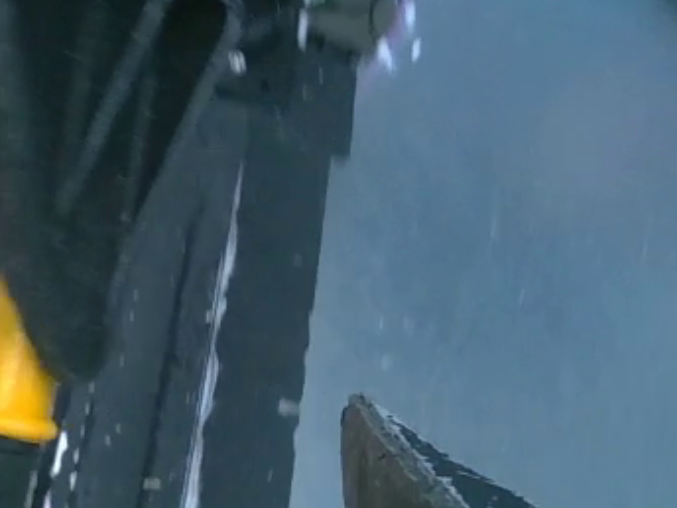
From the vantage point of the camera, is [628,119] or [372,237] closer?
[372,237]

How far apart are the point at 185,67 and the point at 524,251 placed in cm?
39.6

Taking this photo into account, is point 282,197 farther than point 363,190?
No

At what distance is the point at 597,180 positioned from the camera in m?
0.59

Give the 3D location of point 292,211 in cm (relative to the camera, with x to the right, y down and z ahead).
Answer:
(-2.6, -2.2, 44.8)

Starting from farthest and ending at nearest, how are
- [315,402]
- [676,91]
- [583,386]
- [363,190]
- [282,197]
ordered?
[676,91] > [583,386] > [363,190] > [282,197] > [315,402]

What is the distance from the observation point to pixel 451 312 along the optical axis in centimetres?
48.2

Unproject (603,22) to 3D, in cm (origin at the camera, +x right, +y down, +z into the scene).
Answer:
(18.6, -16.7, 65.3)

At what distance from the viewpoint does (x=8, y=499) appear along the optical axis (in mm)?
150

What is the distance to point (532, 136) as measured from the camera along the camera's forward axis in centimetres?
56.8

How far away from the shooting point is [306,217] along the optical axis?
45.2cm

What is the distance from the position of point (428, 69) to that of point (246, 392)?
0.25 meters

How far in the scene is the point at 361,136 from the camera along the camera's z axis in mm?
492

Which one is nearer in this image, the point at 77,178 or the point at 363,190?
the point at 77,178

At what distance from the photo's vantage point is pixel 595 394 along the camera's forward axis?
51.8 centimetres

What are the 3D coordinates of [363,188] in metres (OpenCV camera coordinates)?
(0.011, -0.036, 0.480)

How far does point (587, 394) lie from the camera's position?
516 millimetres

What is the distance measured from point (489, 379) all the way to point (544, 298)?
71mm

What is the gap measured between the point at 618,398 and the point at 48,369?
43.7 cm

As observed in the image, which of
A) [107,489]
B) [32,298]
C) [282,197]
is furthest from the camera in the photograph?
[282,197]

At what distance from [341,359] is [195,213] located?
0.340ft

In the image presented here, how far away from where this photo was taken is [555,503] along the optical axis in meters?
0.47

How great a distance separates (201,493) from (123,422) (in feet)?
0.15
